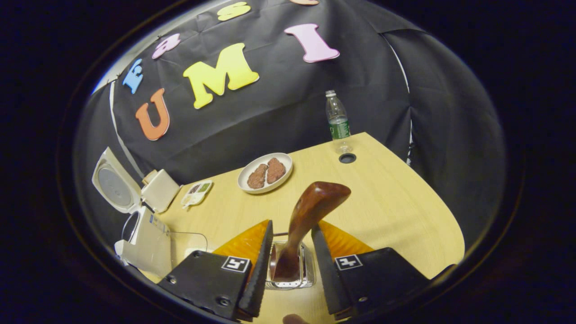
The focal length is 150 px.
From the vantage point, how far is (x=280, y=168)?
473 mm

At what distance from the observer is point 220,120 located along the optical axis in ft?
1.946

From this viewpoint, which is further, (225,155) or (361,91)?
(225,155)

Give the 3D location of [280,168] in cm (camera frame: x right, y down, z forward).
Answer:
(-2.9, 1.4, 47.0)

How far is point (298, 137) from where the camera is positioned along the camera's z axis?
25.75 inches

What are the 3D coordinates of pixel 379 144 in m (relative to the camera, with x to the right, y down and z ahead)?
(0.297, -0.075, 0.411)

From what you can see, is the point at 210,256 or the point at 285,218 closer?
the point at 210,256

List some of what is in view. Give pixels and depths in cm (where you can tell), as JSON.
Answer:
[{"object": "plate", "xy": [265, 173], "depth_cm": 50.0}, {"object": "water bottle", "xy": [336, 118]}, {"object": "chopstick holder", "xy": [288, 270], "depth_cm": 11.5}, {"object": "counter", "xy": [387, 202], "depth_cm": 23.5}]

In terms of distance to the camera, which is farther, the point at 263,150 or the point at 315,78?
the point at 263,150

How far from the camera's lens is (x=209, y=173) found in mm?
710

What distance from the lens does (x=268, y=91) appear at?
546mm

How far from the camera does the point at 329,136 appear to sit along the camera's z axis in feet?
2.152

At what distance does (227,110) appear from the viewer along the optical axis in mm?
575

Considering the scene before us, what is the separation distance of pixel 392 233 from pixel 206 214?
0.507 meters

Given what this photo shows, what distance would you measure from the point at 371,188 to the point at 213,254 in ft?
1.051

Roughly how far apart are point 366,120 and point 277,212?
2.004 ft

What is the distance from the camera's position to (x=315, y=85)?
53.2 cm

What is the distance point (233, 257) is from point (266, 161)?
49.4cm
